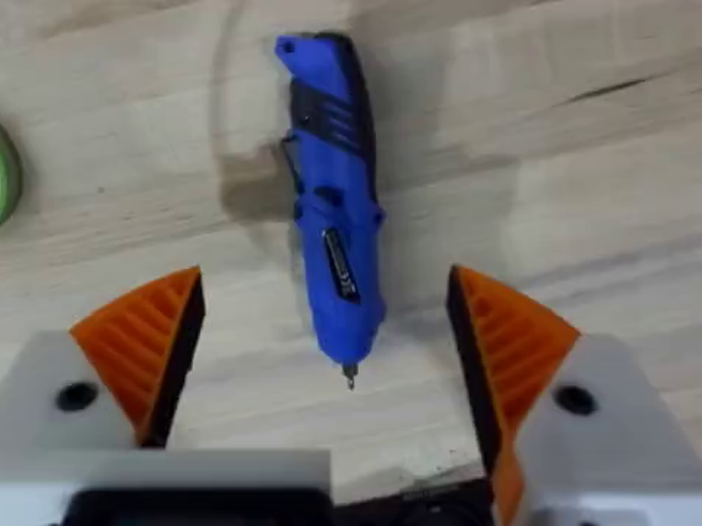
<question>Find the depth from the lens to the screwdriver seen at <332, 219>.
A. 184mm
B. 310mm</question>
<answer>B. 310mm</answer>
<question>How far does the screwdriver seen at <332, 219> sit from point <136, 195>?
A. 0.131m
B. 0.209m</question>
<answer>A. 0.131m</answer>
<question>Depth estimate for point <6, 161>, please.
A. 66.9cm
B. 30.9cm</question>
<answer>B. 30.9cm</answer>
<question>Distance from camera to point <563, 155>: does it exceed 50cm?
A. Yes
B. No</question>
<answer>B. No</answer>
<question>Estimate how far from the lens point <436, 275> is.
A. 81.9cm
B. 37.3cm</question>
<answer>B. 37.3cm</answer>
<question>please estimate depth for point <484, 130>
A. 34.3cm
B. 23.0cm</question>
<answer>A. 34.3cm</answer>
